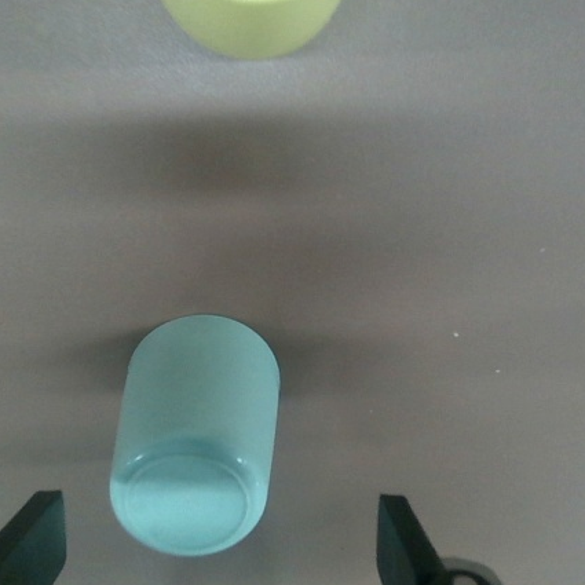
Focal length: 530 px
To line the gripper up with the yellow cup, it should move 0 centimetres right and 14 centimetres up.
